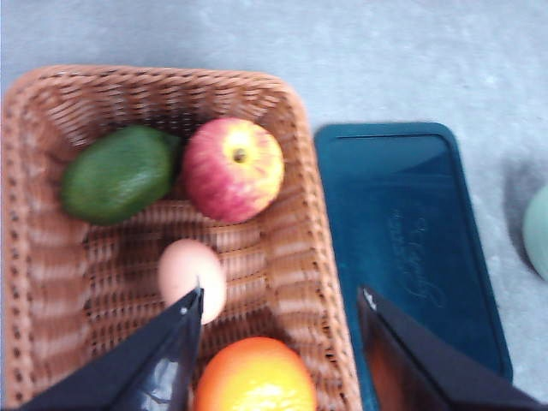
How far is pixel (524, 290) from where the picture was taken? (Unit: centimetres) 40.9
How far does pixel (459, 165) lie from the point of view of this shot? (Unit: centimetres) 41.2
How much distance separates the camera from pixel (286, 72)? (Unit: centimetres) 37.9
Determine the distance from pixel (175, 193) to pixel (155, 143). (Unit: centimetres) 5.7
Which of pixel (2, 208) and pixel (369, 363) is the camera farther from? pixel (2, 208)
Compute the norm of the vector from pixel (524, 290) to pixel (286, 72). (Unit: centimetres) 33.3
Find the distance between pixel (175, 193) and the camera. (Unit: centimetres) 30.6
